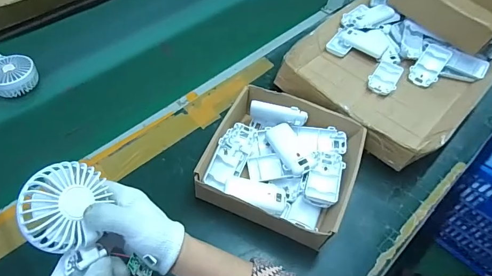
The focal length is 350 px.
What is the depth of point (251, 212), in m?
0.521
